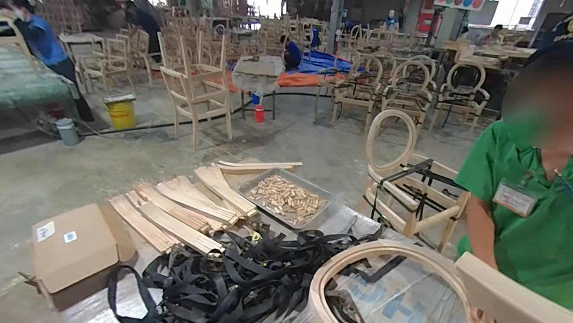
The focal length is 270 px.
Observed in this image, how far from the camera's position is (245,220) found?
3.632ft

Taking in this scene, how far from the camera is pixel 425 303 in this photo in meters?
0.831

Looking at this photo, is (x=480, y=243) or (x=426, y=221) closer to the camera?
(x=480, y=243)

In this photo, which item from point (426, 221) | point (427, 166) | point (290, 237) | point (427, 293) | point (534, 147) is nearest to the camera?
point (534, 147)

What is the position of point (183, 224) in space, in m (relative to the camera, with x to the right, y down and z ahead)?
(-0.376, 0.230, 0.981)

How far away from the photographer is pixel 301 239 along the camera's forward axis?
38.83 inches

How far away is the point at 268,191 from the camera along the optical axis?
4.202 ft

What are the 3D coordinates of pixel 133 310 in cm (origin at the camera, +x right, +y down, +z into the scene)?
(-43.8, 42.8, 77.5)

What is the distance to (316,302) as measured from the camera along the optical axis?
2.409 feet

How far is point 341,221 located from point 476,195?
0.480m

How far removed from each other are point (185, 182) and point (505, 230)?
1.253m

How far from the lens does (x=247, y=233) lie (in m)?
1.028

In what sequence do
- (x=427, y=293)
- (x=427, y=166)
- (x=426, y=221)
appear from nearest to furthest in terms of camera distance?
(x=427, y=293), (x=426, y=221), (x=427, y=166)

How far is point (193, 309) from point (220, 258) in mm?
179

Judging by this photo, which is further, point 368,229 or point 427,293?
point 368,229

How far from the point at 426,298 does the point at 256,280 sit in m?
0.533

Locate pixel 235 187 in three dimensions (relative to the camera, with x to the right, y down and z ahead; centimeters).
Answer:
(-24.2, 12.3, 127.6)

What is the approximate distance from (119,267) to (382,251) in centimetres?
89.7

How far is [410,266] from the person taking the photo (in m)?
0.957

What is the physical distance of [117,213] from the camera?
1061 millimetres

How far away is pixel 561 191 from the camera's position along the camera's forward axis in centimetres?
72.1

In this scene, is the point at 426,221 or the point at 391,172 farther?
the point at 391,172

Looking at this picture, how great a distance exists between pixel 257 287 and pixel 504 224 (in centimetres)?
79.1
